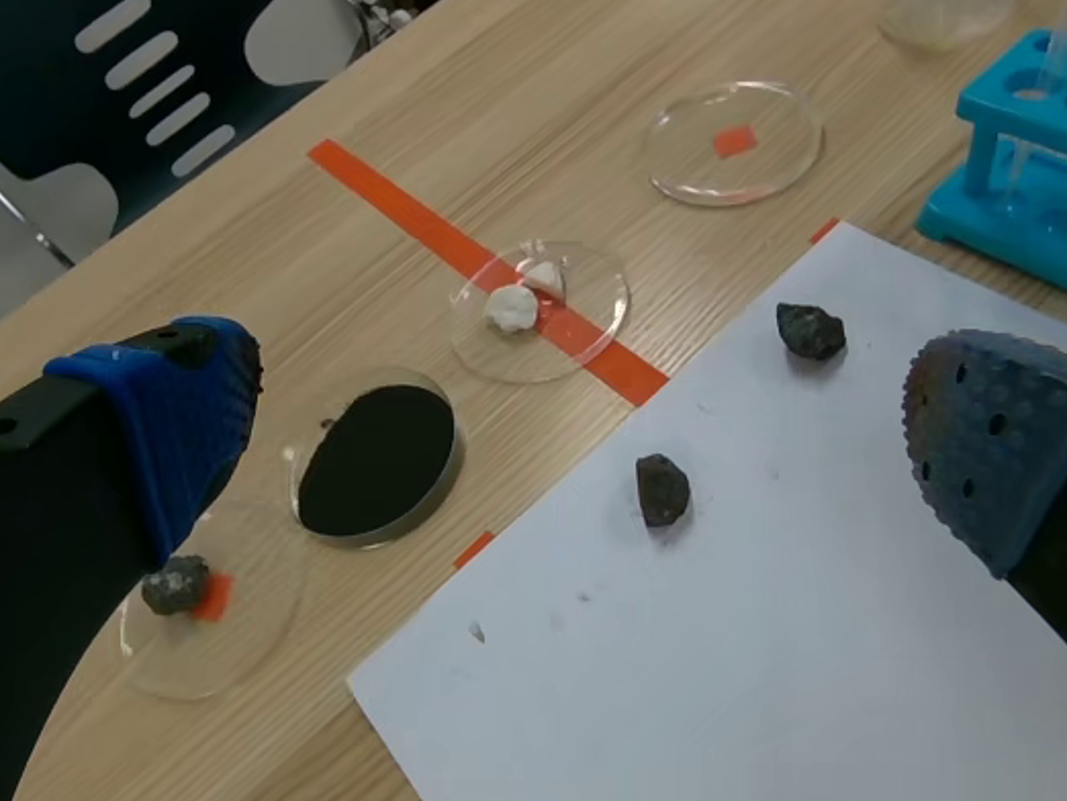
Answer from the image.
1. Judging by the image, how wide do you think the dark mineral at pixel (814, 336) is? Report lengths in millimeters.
26 millimeters
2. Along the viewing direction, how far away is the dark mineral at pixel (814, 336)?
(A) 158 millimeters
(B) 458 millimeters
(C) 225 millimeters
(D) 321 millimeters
(D) 321 millimeters
